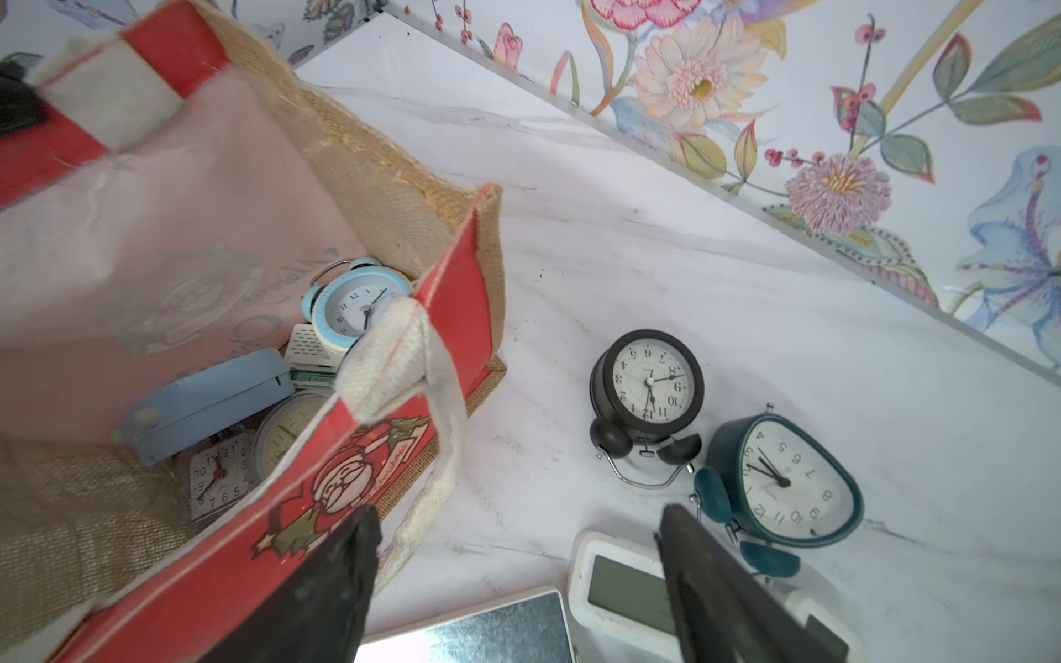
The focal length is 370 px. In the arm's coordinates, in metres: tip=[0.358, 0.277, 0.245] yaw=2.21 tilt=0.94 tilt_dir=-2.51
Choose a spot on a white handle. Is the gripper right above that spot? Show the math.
White handle: at (399, 362)
Going straight down, the gripper lands at: (516, 526)
Error right in the image: about -0.037 m
Error up in the image: about 0.041 m
Image right, in the arm's axes = (cos(yaw), sin(yaw)) = (cos(2.21), sin(2.21)) = (-0.597, 0.803)
Image up, in the arm's axes = (-sin(yaw), cos(yaw)) = (-0.803, -0.597)
Move = error right * image right + error up * image up = -0.037 * (-0.597, 0.803) + 0.041 * (-0.803, -0.597) = (-0.011, -0.054) m
Target = tip + move = (0.358, 0.277) + (-0.011, -0.054) = (0.347, 0.223) m
Distance to move = sqrt((-0.011)^2 + (-0.054)^2) = 0.055 m
Lined up (within 0.02 m)? 0.055 >= 0.02, so no
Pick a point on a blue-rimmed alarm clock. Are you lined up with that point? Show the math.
Blue-rimmed alarm clock: at (344, 305)
Going straight down, the gripper lands at: (516, 526)
Error right in the image: about -0.139 m
Error up in the image: about 0.145 m
Image right, in the arm's axes = (cos(yaw), sin(yaw)) = (cos(2.21), sin(2.21)) = (-0.597, 0.803)
Image up, in the arm's axes = (-sin(yaw), cos(yaw)) = (-0.803, -0.597)
Move = error right * image right + error up * image up = -0.139 * (-0.597, 0.803) + 0.145 * (-0.803, -0.597) = (-0.033, -0.198) m
Target = tip + move = (0.358, 0.277) + (-0.033, -0.198) = (0.325, 0.079) m
Distance to move = sqrt((-0.033)^2 + (-0.198)^2) = 0.201 m
Lined up (within 0.02 m)? 0.201 >= 0.02, so no
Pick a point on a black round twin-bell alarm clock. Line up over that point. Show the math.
Black round twin-bell alarm clock: at (646, 378)
Going straight down, the gripper lands at: (516, 526)
Error right in the image: about 0.105 m
Error up in the image: about 0.100 m
Image right, in the arm's axes = (cos(yaw), sin(yaw)) = (cos(2.21), sin(2.21)) = (-0.597, 0.803)
Image up, in the arm's axes = (-sin(yaw), cos(yaw)) = (-0.803, -0.597)
Move = error right * image right + error up * image up = 0.105 * (-0.597, 0.803) + 0.100 * (-0.803, -0.597) = (-0.143, 0.025) m
Target = tip + move = (0.358, 0.277) + (-0.143, 0.025) = (0.215, 0.302) m
Distance to move = sqrt((-0.143)^2 + 0.025^2) = 0.145 m
Lined up to begin with (within 0.02 m)? 0.145 >= 0.02, so no
